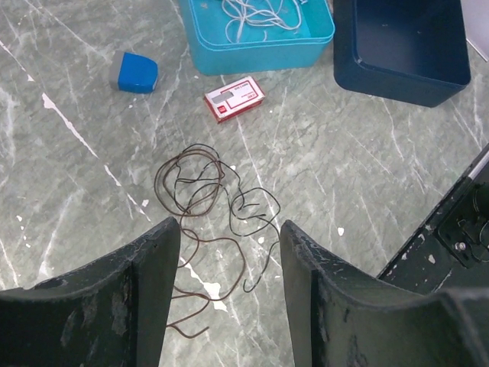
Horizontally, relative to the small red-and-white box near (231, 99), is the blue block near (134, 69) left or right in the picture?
Left.
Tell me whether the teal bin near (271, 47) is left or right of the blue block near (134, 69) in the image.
Right.
